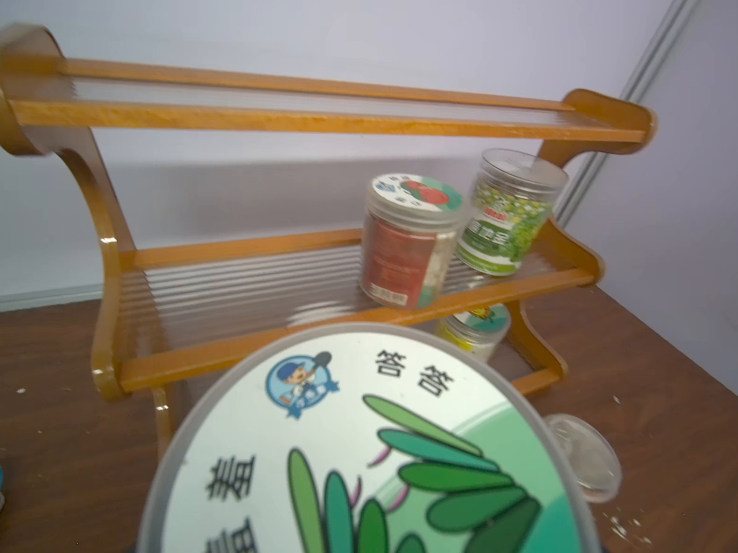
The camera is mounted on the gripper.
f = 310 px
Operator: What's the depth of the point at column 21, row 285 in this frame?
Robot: Somewhere near 0.418 m.
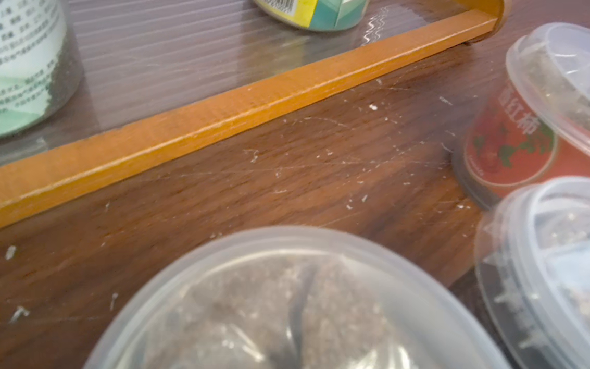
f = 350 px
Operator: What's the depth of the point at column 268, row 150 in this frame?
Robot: Somewhere near 0.178 m.
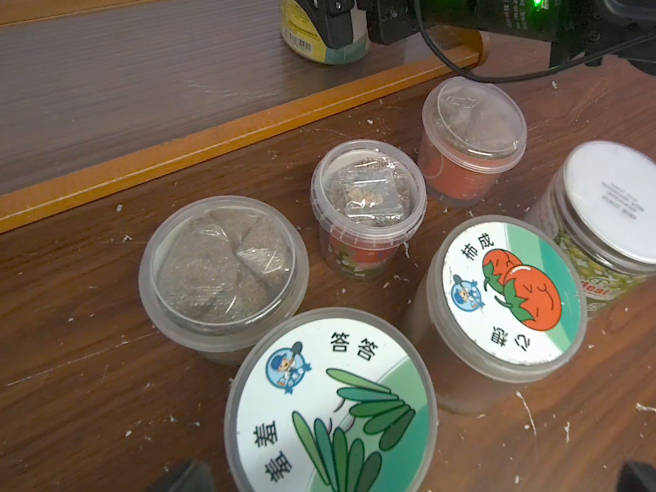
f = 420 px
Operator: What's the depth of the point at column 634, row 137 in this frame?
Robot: Somewhere near 0.389 m.
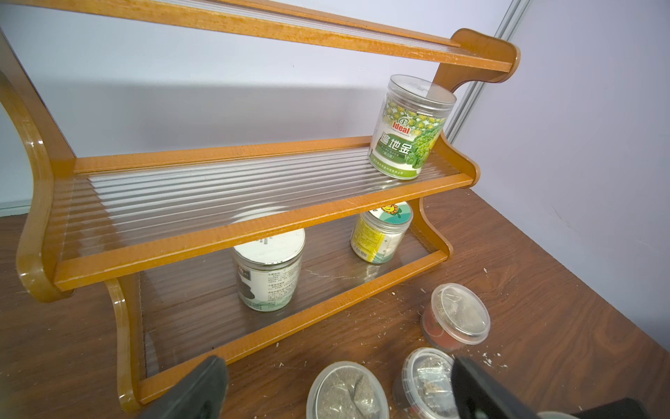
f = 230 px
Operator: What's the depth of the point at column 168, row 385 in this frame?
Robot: Somewhere near 0.239 m.
